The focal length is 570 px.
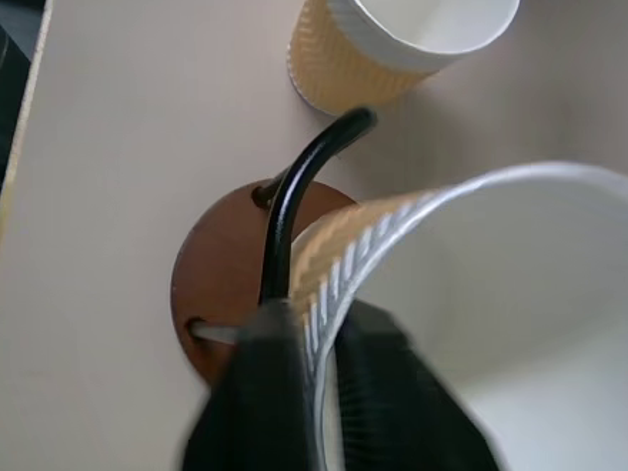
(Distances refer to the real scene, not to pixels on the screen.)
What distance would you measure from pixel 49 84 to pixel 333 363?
0.759 ft

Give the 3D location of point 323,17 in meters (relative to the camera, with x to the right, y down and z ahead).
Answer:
(0.003, -0.087, 0.231)

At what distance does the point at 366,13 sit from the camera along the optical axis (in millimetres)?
204

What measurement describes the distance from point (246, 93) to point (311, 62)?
0.043 m

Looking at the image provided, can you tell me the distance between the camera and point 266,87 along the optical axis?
0.288m

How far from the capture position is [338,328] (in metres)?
0.081

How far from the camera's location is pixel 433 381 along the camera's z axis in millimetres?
73

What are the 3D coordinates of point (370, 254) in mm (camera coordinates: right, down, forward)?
(8, 3, 85)

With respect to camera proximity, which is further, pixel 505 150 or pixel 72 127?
pixel 505 150

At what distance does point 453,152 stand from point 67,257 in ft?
0.666

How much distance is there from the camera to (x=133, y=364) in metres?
0.252

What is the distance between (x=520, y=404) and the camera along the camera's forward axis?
0.430 feet

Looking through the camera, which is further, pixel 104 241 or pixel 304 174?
pixel 104 241

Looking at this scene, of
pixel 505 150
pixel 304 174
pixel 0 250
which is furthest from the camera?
pixel 505 150

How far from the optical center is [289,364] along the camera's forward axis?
70 millimetres

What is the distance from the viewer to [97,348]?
24.7 cm

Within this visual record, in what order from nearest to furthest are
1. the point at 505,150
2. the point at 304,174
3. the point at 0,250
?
the point at 304,174
the point at 0,250
the point at 505,150

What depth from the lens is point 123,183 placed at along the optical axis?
0.851 ft

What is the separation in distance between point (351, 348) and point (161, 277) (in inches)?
7.83

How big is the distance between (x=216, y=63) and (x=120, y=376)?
159 mm

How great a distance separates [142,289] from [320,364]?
193mm

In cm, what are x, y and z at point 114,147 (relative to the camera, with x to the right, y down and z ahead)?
(-9.4, -4.2, 26.1)

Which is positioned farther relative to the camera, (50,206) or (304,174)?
(50,206)
